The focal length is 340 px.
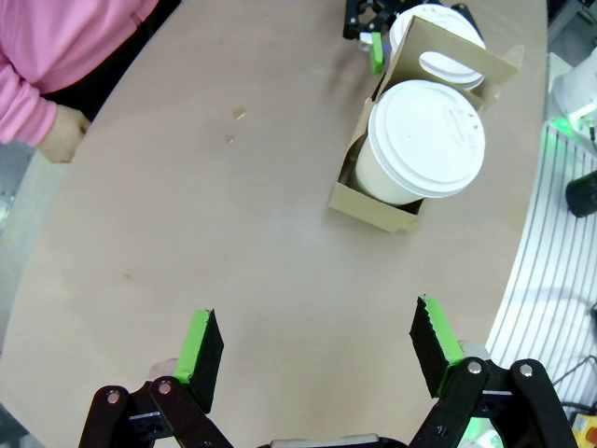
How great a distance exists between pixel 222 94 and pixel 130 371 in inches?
14.68

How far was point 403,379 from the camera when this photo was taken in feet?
1.158

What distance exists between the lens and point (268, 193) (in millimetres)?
392

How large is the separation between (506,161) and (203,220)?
407 mm

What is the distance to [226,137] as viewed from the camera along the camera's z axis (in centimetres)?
40.6

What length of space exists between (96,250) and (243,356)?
231 mm

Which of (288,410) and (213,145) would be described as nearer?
(288,410)

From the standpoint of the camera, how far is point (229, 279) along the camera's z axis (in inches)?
14.80

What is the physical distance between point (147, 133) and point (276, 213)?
20.7cm

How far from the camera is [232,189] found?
394 mm

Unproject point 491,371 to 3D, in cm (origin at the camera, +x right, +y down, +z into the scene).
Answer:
(6.0, 4.4, 8.7)

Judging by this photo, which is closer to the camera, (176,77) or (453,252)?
(453,252)

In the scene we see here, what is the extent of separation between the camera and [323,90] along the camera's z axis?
41.6 centimetres

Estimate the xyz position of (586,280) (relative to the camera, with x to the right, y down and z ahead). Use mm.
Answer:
(591, 106, 509)

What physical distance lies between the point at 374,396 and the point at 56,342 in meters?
0.420

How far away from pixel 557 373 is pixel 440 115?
60.2 centimetres

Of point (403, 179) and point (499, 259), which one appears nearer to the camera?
point (403, 179)

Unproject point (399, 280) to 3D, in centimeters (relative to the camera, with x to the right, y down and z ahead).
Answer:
(11.6, 5.9, 37.3)

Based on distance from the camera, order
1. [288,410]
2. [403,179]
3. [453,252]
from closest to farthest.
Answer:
[403,179] → [288,410] → [453,252]

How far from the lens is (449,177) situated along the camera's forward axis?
0.211m

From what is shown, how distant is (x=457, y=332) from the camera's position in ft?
1.178

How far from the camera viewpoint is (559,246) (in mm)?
523

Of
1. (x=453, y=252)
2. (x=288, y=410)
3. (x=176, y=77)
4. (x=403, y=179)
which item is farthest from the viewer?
(x=176, y=77)
